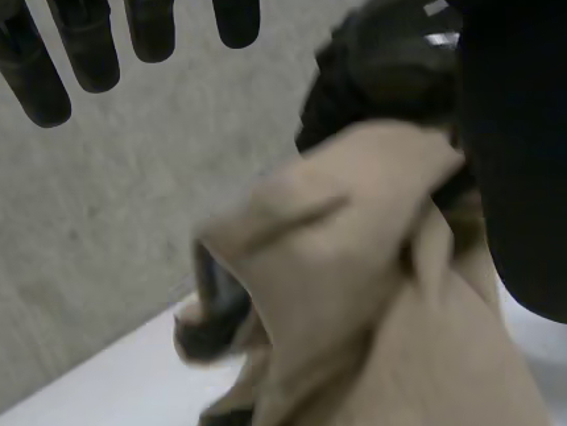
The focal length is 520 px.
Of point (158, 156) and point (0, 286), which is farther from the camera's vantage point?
point (158, 156)

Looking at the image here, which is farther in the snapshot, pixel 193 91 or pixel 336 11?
pixel 336 11

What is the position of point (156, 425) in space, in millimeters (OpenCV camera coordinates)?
(-109, 183, 429)

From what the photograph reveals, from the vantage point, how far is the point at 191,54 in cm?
76.0

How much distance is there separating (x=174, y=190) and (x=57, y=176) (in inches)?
6.42

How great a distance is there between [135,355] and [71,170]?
24.5 centimetres

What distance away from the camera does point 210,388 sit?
45.5 cm

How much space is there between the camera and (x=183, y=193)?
0.743 meters

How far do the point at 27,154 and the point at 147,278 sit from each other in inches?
8.72

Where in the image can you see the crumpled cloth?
(359, 358)

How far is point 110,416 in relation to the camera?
1.557ft

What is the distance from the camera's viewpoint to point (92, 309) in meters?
0.652

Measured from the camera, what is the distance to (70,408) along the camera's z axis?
523 millimetres

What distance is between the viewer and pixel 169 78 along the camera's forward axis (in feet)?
2.412

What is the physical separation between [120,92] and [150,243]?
206 mm

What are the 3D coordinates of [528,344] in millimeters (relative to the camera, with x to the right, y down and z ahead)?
(169, 92, 363)

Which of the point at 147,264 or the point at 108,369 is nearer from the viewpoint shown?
the point at 108,369

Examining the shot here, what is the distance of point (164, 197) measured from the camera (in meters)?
0.723
